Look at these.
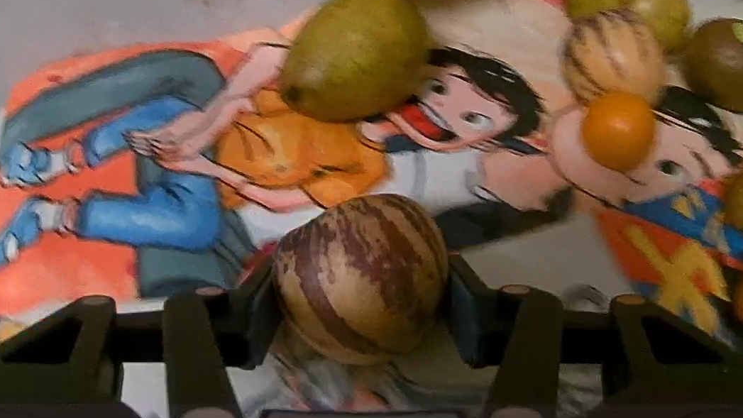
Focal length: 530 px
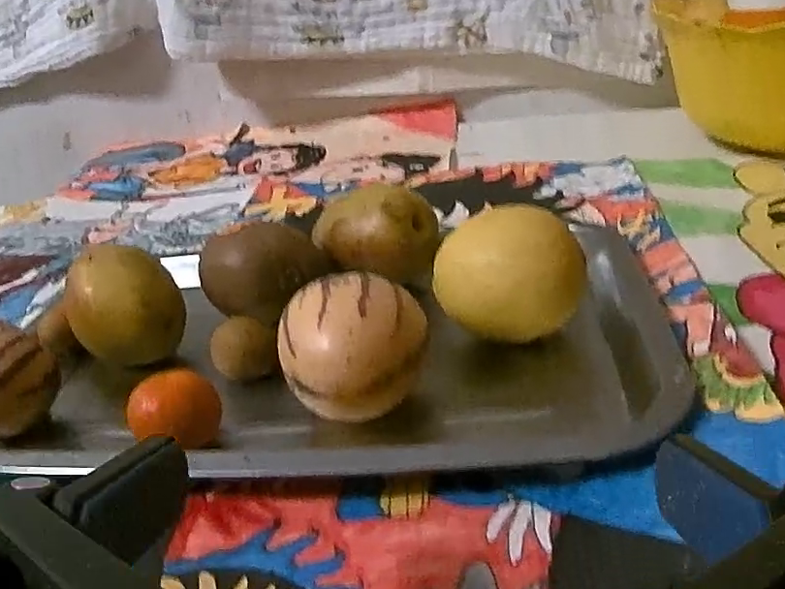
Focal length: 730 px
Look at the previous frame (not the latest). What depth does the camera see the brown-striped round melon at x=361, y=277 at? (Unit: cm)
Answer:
Approximately 12.0 centimeters.
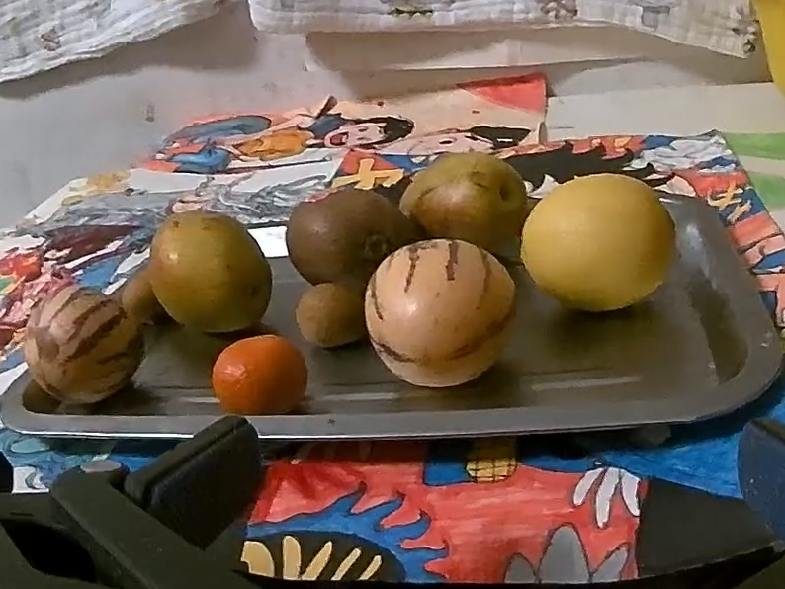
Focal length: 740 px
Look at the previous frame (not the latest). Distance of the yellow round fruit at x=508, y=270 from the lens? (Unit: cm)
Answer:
Roughly 27.0 centimeters from the viewpoint.
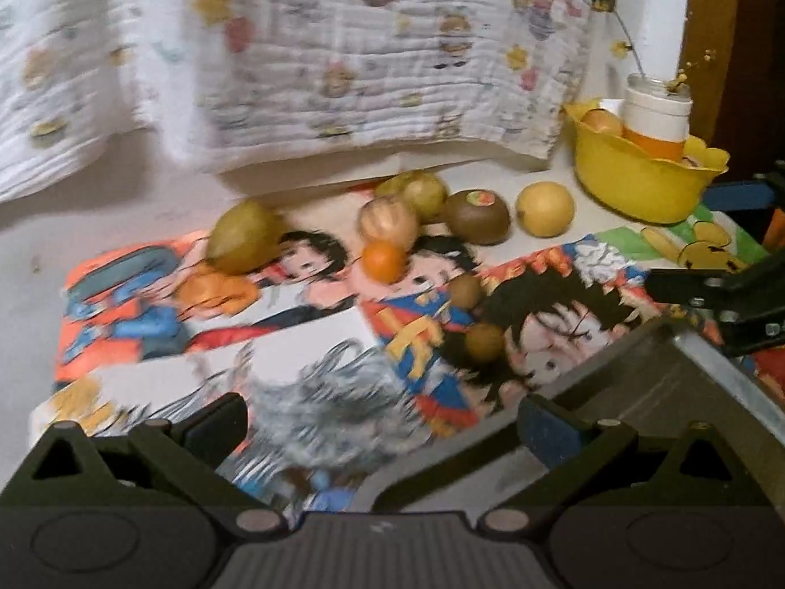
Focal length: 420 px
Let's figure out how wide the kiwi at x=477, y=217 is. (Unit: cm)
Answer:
Approximately 6.5 centimeters.
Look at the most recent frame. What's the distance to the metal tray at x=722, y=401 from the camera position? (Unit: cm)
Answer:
Roughly 23.6 centimeters.
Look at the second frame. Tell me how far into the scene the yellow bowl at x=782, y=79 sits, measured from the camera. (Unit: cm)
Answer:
Close to 41.6 centimeters.
